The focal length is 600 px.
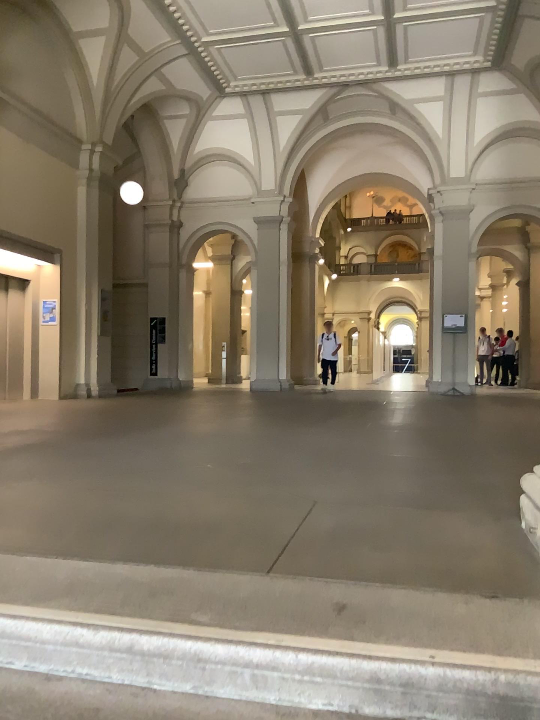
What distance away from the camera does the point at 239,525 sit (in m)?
2.36

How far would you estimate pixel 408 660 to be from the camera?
1.33 m

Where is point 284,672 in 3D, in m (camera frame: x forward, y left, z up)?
(1.39, -0.04, -0.74)

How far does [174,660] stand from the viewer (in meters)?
1.47

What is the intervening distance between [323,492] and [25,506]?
1.39 metres

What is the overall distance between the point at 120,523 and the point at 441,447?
9.12 ft

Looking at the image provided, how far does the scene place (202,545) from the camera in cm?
210

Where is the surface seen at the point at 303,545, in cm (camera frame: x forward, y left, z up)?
(212, -12, -68)

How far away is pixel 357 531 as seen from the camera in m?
2.31

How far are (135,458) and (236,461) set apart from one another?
69 centimetres

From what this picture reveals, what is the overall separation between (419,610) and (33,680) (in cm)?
99

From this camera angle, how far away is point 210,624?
1.48 meters

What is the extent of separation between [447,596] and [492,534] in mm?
688

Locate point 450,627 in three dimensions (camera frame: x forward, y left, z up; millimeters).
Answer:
(1490, -449, -682)

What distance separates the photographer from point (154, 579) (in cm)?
178

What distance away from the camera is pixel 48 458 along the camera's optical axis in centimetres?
401

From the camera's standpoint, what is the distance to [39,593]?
1.65 meters
